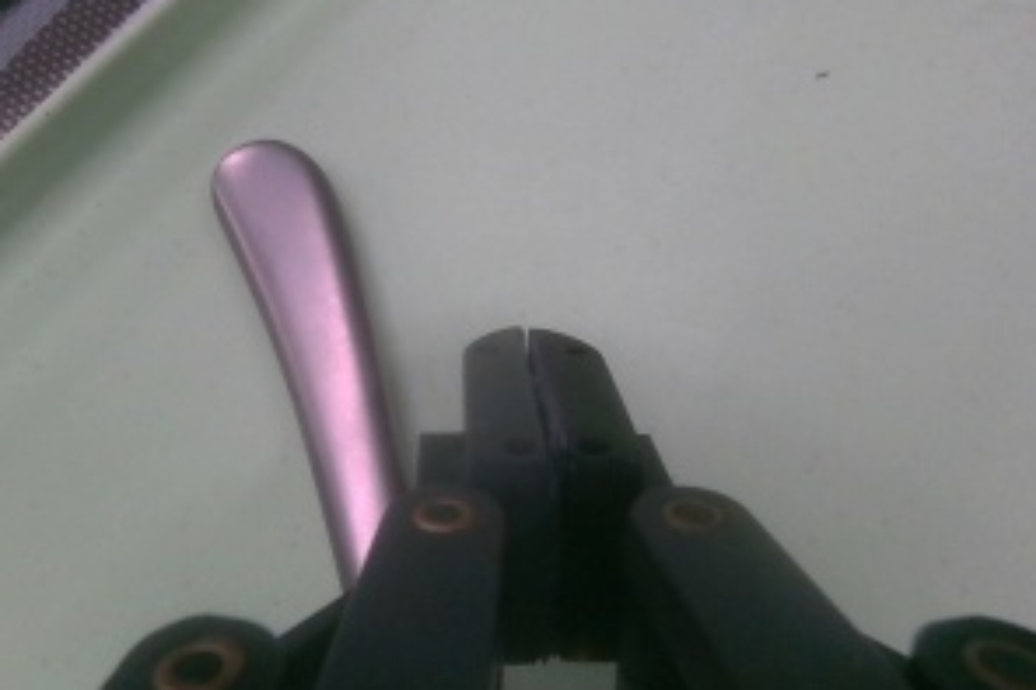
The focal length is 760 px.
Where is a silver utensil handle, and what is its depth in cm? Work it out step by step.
Position in the image: (306, 309)
Edge pixels: (284, 370), (374, 340)
Apparent size = sqrt((374 - 284)^2 + (370 - 340)^2) = 95 px
Real size ≈ 1.5 cm
Distance from the camera = focal length * real size / apparent size = 760 * 1.5 / 95 = 12.0 cm
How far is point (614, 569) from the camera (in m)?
0.078
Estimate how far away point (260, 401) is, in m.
0.117
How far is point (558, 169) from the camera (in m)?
0.129
